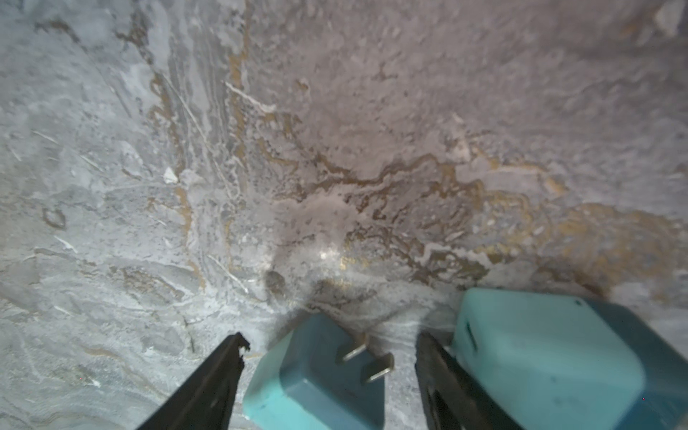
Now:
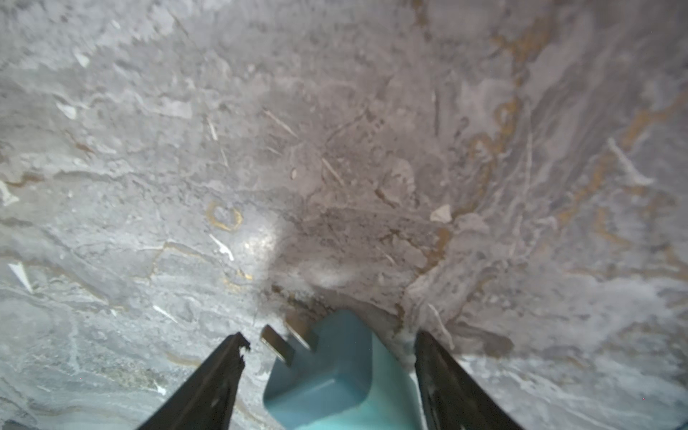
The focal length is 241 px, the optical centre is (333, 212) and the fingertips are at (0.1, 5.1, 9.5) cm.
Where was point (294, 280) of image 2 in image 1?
[119, 259]
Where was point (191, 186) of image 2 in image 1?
[25, 200]
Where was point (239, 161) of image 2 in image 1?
[40, 173]
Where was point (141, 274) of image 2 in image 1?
[34, 281]
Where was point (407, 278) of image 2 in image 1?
[182, 237]
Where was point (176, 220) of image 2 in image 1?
[31, 230]
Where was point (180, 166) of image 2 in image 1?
[13, 187]
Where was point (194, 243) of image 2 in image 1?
[49, 245]
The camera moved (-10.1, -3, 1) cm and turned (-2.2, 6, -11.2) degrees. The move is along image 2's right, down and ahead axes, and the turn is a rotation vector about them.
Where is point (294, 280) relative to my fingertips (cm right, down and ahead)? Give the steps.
Same point in image 1: (119, 259)
Lens distortion: small
With the camera's turn undone = (119, 259) rotated by (2.2, -6, 11.2) degrees = (65, 205)
Disparity in x = 65 - 294 = -229 px
Pixels from centre = 65 - 333 = -268 px
Depth = (focal length * move right - pixels from centre * move ahead) / disparity = (241 * (-10.1) - (-268) * 1) / (-229) = (-2434.1 - (-268)) / (-229) = -2166.1 / (-229) = 9.5 cm
Right of the camera ≈ -1.5 cm
Down from the camera ≈ 2.5 cm
From the fingertips = (right, down, depth) - fingertips = (-1.5, 2.5, 9.5) - (0.1, 5.1, 9.5) = (-1.6, -2.6, 0.0) cm
Between the fingers? no
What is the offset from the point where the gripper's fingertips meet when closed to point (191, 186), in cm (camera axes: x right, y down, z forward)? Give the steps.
Same point in image 1: (25, 200)
Lens distortion: small
With the camera's turn undone = (25, 200) rotated by (2.2, -6, 11.2) degrees = (-44, 116)
Disparity in x = -44 - 191 = -235 px
Pixels from centre = -44 - 333 = -377 px
Depth = (focal length * move right - pixels from centre * move ahead) / disparity = (241 * (-10.1) - (-377) * 1) / (-235) = (-2434.1 - (-377)) / (-235) = -2057.1 / (-235) = 8.8 cm
Right of the camera = (x - centre x) * depth / focal length = (191 - 333) * 8.8 / 241 = -5.2 cm
Down from the camera = (y - centre y) * depth / focal length = (186 - 212) * 8.8 / 241 = -0.9 cm
From the fingertips = (right, down, depth) - fingertips = (-5.2, -0.9, 8.8) - (0.1, 5.1, 9.5) = (-5.3, -6.0, -0.7) cm
Between the fingers? no
